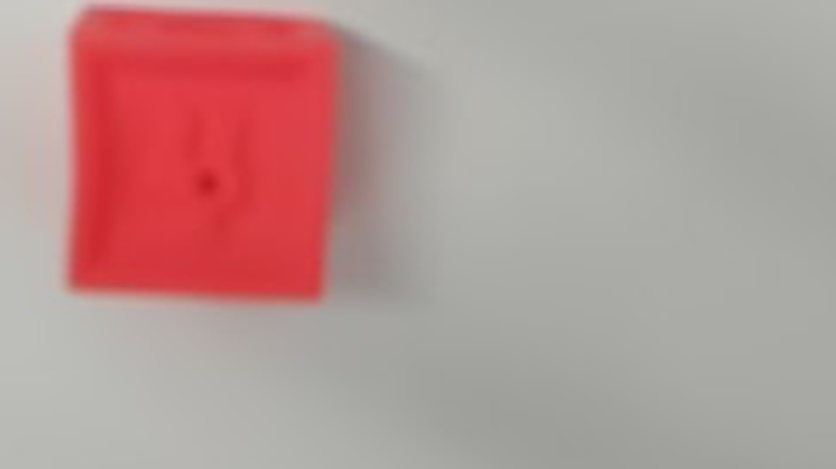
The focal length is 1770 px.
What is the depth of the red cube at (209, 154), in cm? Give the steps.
Actual size ≈ 5.1 cm
Opposite edges: (79, 148), (330, 161)
Size in the image = √((330 - 79)² + (161 - 148)²) = 251 px
Distance = focal length · actual size / size in the image = 1770 · 5.1 / 251 = 36.0 cm
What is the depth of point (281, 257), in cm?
36.1
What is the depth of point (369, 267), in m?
0.411
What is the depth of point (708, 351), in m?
0.417
